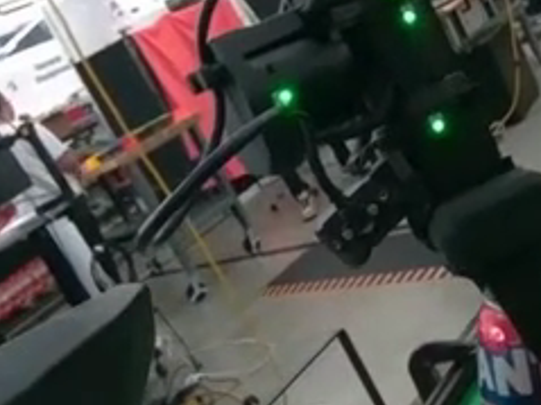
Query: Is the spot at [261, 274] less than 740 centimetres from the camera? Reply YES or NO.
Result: YES.
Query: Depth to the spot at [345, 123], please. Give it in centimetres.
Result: 39.7 centimetres.
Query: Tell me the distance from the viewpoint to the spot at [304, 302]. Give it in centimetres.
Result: 359.1 centimetres.
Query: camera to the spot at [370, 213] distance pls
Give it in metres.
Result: 0.387 metres.
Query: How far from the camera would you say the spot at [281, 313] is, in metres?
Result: 3.605 metres.
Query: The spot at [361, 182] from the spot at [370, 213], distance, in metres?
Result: 0.018 metres.
